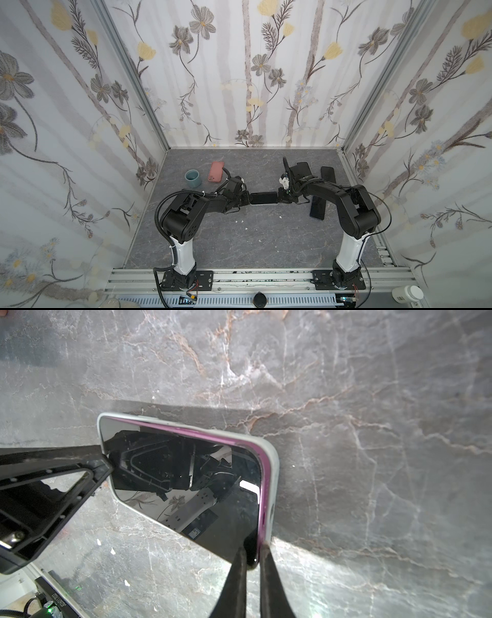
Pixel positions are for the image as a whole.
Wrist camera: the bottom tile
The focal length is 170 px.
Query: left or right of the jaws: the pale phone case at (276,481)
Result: right
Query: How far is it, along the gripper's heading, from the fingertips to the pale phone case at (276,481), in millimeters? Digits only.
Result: 16
